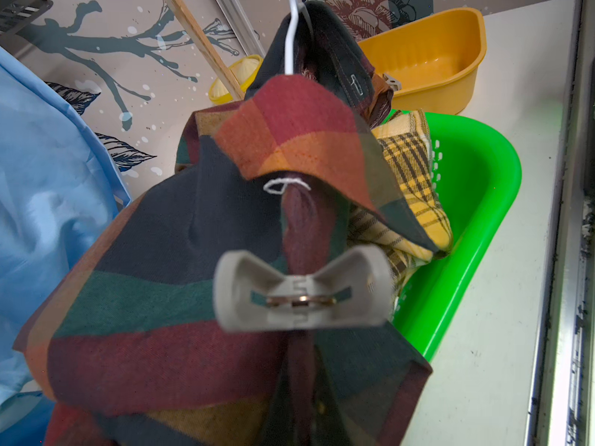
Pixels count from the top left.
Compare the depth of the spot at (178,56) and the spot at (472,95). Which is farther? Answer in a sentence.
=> The spot at (178,56), it's more distant.
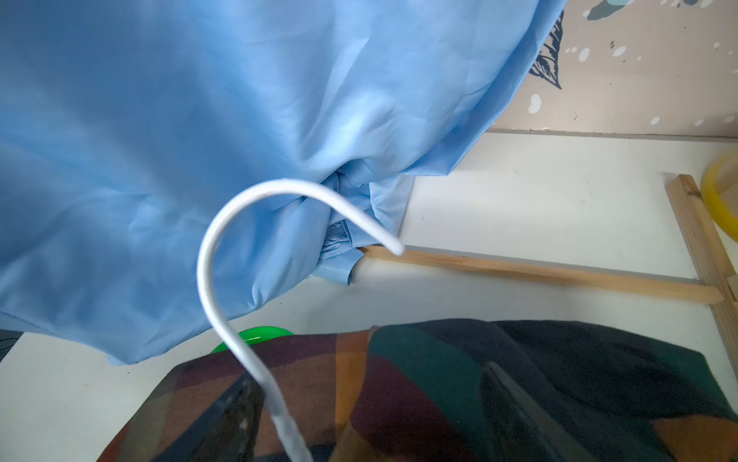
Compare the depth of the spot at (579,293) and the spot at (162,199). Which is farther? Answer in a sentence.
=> The spot at (579,293), it's more distant.
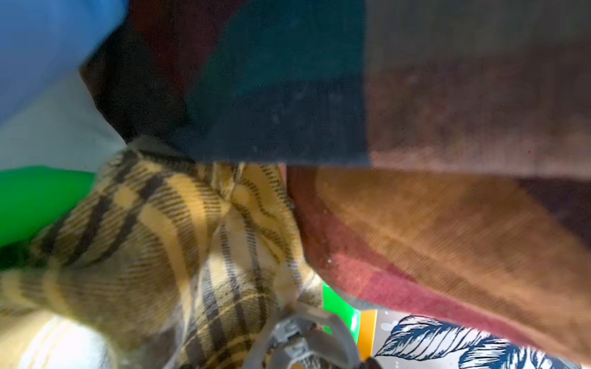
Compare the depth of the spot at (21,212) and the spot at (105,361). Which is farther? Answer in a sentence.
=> The spot at (105,361), it's more distant.
